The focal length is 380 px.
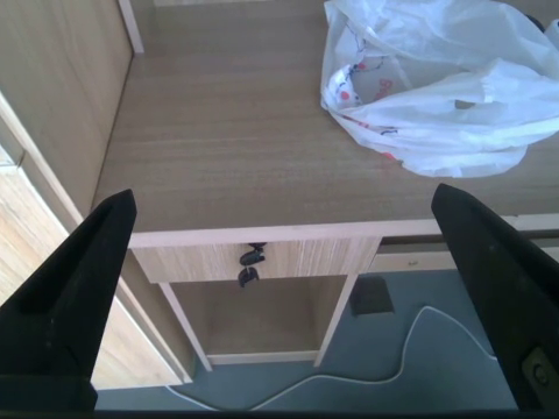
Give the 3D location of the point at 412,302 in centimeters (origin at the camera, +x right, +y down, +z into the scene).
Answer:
(37.6, 26.5, 111.3)

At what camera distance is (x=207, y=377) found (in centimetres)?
96.0

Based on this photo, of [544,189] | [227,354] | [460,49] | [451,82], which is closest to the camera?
[451,82]

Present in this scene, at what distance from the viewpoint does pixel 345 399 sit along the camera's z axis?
37.40 inches

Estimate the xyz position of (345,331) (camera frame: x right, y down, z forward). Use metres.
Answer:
(0.178, 0.334, 1.054)

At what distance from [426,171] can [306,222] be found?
0.483 ft

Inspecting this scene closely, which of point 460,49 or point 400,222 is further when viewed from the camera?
point 460,49

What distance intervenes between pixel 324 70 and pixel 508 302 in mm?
451

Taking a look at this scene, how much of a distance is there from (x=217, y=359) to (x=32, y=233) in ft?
2.12

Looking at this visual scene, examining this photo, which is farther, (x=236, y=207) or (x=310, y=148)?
(x=310, y=148)

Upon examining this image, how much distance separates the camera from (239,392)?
94.5cm

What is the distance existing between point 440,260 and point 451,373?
2.069ft

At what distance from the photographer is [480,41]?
53.4 cm

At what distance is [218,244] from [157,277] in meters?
0.12

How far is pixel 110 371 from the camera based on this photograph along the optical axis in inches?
29.19

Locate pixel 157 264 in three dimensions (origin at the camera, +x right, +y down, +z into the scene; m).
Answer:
(-0.152, 0.070, 0.465)

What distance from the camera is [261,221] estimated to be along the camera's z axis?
39.3 cm

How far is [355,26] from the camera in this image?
530 mm

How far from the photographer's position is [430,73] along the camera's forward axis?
1.791ft

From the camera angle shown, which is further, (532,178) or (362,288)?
(362,288)

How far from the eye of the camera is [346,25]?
1.747ft

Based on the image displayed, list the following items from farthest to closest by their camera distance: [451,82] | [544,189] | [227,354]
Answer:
[227,354]
[544,189]
[451,82]

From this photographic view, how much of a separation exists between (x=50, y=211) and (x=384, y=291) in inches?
38.44
